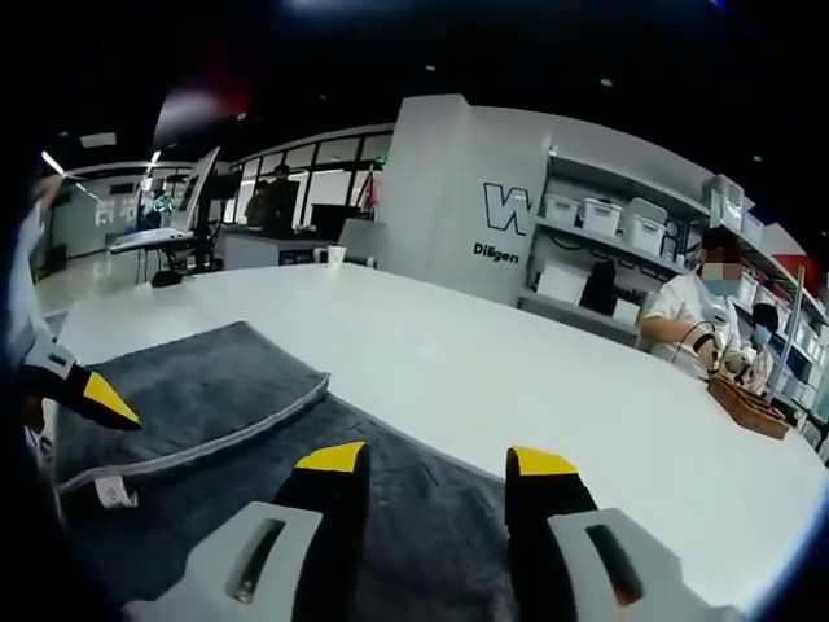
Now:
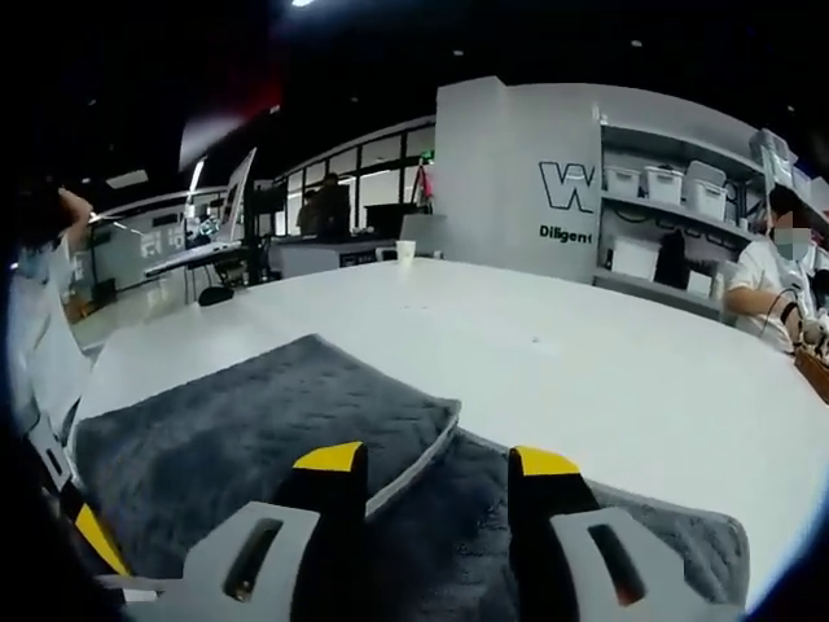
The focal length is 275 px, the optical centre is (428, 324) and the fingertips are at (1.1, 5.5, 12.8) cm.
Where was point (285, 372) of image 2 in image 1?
[221, 346]
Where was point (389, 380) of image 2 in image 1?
[292, 359]
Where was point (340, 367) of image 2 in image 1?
[260, 346]
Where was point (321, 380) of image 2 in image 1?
[246, 354]
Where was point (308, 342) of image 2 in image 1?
[239, 327]
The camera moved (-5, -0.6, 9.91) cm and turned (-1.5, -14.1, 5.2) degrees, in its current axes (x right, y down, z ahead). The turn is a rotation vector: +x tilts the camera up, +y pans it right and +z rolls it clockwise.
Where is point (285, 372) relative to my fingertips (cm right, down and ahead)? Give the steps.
Same point in image 1: (221, 346)
Lens distortion: too large to triangulate
Depth by eye ≈ 25.2 cm
Right of the camera ≈ -14.7 cm
Down from the camera ≈ 4.9 cm
Offset = (right, down, depth) − fingertips = (-14.7, 4.9, 25.2) − (1.1, 5.5, 12.8) = (-15.8, -0.6, 12.4) cm
Is that point where the fingertips would close? no
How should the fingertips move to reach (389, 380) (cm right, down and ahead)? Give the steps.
Same point in image 1: (292, 359)
Lens distortion: too large to triangulate
Depth by eye ≈ 24.7 cm
Right of the camera = (x − centre x) × depth ÷ focal length = (389 − 428) × 24.7 ÷ 275 = -3.5 cm
Down from the camera = (y − centre y) × depth ÷ focal length = (380 − 324) × 24.7 ÷ 275 = 5.0 cm
Offset = (right, down, depth) − fingertips = (-3.5, 5.0, 24.7) − (1.1, 5.5, 12.8) = (-4.6, -0.5, 11.9) cm
Is that point where the fingertips would close? no
